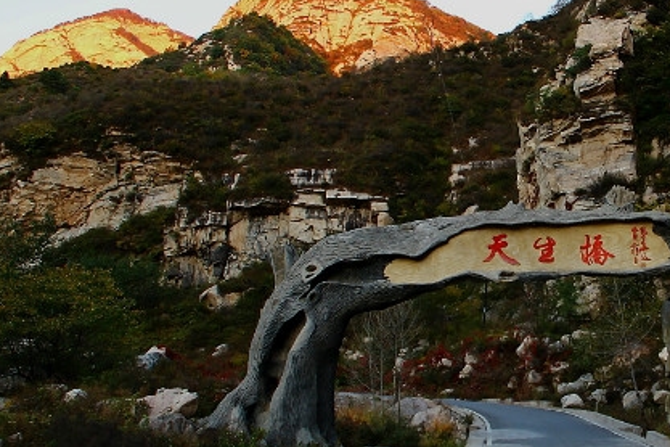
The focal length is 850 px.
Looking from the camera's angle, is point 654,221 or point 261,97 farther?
point 261,97

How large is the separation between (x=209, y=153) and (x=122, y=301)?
103 ft

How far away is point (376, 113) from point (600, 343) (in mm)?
33049

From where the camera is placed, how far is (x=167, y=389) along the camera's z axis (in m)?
16.9

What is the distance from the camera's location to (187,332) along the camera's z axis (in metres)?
40.7

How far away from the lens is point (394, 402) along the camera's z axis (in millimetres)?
24009

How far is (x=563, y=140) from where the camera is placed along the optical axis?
36.2m

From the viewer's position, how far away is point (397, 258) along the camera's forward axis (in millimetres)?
14153

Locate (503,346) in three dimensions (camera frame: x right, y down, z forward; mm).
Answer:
(7264, 5297, 36308)

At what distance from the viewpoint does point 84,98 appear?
56625mm

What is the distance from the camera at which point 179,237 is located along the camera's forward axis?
48102mm

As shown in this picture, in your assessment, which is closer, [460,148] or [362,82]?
[460,148]

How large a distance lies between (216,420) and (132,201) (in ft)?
125

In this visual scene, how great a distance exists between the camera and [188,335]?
40508 millimetres

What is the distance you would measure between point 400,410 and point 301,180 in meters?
26.4

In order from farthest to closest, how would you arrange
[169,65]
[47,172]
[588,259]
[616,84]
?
[169,65], [47,172], [616,84], [588,259]

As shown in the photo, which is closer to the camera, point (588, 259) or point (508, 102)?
point (588, 259)

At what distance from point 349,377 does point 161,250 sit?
61.6 feet

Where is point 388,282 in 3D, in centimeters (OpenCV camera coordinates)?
(88, 97, 1411)

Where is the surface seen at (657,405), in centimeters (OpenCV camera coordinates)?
(998, 565, 2567)

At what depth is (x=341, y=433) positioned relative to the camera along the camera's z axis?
637 inches

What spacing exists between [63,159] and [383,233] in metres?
40.2

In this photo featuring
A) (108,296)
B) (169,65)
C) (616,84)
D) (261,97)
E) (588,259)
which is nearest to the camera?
(588,259)
